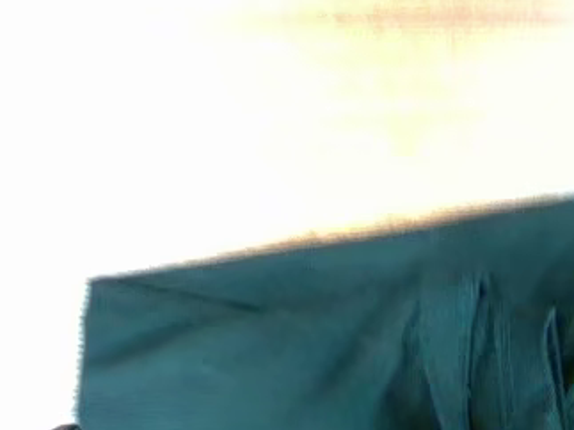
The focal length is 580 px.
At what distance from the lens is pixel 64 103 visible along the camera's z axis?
0.250m

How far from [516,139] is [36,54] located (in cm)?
20.9

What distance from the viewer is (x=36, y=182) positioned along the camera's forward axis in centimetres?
24.7

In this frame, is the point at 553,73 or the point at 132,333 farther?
the point at 553,73

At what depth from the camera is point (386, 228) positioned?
25.7cm

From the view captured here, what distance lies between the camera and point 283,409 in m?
0.240

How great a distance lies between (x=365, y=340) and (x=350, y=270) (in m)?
0.031

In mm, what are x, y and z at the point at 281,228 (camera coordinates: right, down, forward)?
(-1, 6, 253)

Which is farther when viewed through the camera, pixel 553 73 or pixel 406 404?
pixel 553 73

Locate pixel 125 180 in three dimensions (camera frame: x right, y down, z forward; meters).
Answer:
(-0.065, -0.014, 0.250)

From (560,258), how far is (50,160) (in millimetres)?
229

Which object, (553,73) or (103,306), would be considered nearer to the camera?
(103,306)

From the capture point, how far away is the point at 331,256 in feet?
0.833

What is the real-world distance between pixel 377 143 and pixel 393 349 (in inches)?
3.61

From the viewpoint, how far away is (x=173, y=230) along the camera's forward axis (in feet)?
0.819

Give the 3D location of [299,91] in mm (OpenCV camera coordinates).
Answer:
(6, -54, 257)

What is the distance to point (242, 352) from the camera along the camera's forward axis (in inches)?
9.61

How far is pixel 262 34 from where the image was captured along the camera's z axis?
258 mm

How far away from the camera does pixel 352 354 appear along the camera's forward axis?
0.805 feet

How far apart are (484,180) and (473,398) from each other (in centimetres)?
10.0

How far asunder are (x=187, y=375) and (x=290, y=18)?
0.520ft
